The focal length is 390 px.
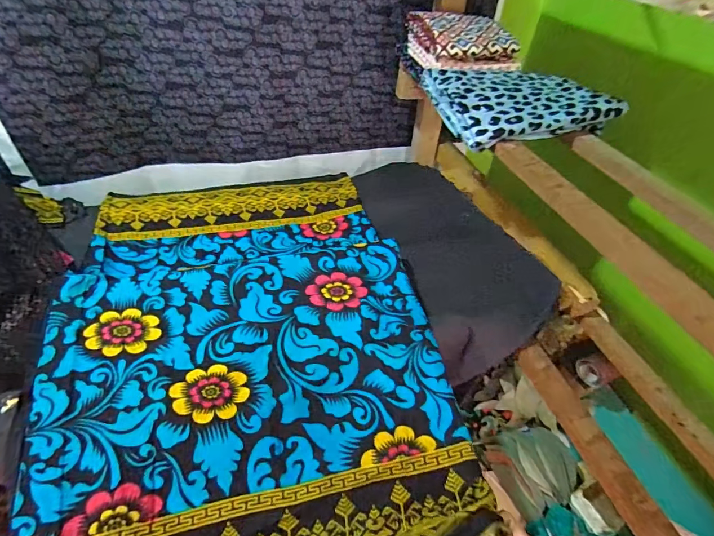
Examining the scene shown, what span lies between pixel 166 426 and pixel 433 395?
319 millimetres

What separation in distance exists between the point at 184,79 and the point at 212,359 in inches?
24.39

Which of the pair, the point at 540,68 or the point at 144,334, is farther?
the point at 540,68

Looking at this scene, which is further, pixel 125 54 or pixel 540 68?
pixel 540 68

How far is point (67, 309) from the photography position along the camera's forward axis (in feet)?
1.672

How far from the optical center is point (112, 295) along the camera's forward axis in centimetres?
53.3

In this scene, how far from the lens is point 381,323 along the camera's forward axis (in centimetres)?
54.0

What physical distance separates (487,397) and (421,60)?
666 mm

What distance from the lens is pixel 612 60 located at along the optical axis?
831mm

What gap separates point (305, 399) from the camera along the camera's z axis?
0.489 metres

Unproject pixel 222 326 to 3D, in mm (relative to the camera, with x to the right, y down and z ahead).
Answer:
(-186, 81, 534)

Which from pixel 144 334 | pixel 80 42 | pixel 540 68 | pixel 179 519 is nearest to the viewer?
pixel 179 519

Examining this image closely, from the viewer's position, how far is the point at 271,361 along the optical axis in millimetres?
506

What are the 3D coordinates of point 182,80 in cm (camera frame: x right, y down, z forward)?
(-36.6, -39.3, 80.2)

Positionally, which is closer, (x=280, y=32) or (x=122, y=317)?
(x=122, y=317)

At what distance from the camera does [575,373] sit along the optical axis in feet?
2.577

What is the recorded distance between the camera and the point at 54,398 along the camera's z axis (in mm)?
448

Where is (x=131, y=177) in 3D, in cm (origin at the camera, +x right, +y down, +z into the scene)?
(-52.7, -21.0, 89.6)

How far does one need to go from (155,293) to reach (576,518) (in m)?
0.737

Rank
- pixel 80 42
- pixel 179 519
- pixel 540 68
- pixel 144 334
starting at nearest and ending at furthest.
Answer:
1. pixel 179 519
2. pixel 144 334
3. pixel 80 42
4. pixel 540 68

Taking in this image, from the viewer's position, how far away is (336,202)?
31.24 inches

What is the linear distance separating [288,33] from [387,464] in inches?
31.84

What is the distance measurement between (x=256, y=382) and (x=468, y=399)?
1.546 ft
